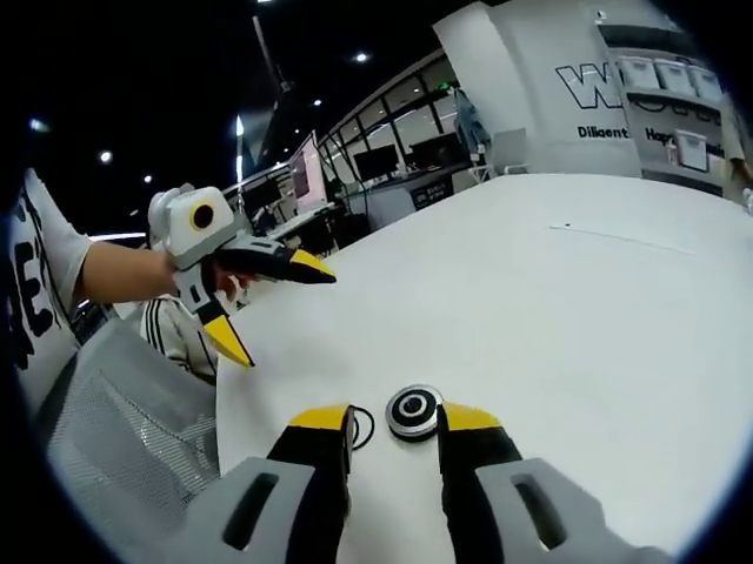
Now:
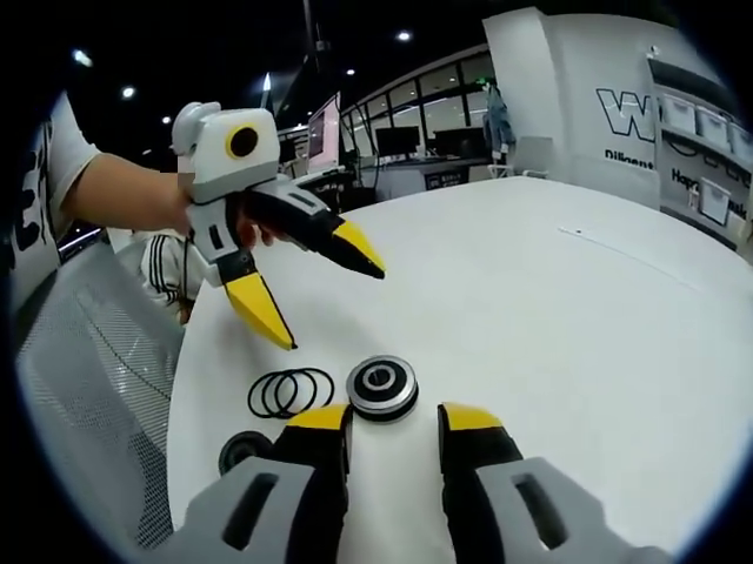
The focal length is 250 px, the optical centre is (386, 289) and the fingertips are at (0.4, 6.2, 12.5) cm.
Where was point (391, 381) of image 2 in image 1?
[423, 407]
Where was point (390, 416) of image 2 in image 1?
[423, 438]
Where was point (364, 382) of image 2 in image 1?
[400, 411]
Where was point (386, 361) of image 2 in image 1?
[416, 390]
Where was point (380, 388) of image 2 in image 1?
[415, 414]
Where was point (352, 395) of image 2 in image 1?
[390, 422]
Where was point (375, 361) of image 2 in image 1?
[407, 391]
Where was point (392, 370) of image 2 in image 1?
[423, 397]
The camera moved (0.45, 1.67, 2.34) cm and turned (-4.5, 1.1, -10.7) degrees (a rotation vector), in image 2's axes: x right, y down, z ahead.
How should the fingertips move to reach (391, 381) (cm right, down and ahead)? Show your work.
Match in image 1: (423, 407)
Lens distortion: small
Without the rotation = (423, 407) rotated by (4.5, -1.1, 10.7) degrees = (397, 388)
Disparity in y = 388 - 381 = 7 px, too small to triangulate
Depth ≈ 13.6 cm
Right of the camera ≈ 0.3 cm
Down from the camera ≈ 5.3 cm
From the fingertips = (right, down, depth) - fingertips = (0.3, 5.3, 13.6) - (0.4, 6.2, 12.5) = (-0.1, -0.9, 1.1) cm
Is that point where the fingertips would close? maybe
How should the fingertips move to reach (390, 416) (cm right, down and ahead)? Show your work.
Match in image 1: (423, 438)
Lens distortion: too large to triangulate
Depth ≈ 13.1 cm
Right of the camera ≈ 0.2 cm
Down from the camera ≈ 7.4 cm
From the fingertips = (right, down, depth) - fingertips = (0.2, 7.4, 13.1) - (0.4, 6.2, 12.5) = (-0.2, 1.2, 0.6) cm
Is that point where the fingertips would close? maybe
